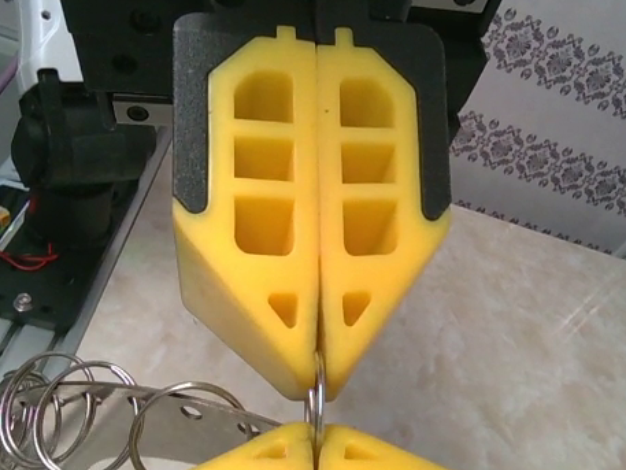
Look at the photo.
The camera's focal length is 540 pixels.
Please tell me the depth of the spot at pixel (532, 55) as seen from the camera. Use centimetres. 67.7cm or so.
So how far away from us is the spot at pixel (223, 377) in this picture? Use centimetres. Around 41.2cm.
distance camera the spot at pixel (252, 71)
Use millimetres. The spot at pixel (252, 71) sits about 99mm away.
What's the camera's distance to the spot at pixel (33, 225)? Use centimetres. Close to 42.6cm.
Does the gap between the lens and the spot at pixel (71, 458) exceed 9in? yes
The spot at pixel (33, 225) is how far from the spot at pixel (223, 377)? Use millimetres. Roughly 194mm.
